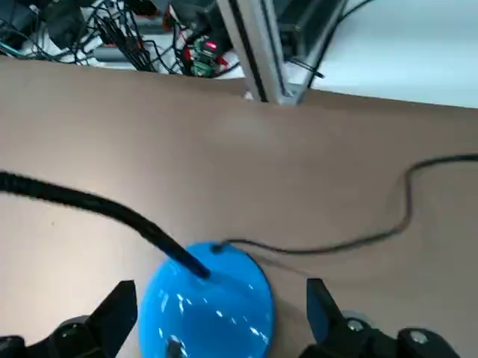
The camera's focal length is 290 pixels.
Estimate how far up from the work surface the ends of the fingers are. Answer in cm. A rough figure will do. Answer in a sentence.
I'd estimate 14cm.
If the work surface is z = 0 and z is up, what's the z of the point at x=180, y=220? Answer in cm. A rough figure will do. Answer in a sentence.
Its height is 0cm.
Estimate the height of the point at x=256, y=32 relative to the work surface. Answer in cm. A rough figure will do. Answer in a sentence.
It's 11cm up.
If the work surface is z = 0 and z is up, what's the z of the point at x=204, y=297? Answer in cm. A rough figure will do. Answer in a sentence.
Its height is 2cm.
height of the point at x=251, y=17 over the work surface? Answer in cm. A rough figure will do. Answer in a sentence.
Its height is 13cm.
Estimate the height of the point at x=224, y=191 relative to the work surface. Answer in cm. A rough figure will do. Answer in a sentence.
Its height is 0cm.
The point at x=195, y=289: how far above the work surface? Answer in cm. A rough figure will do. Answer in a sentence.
Its height is 2cm.
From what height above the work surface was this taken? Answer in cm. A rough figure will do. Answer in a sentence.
It's 29cm up.
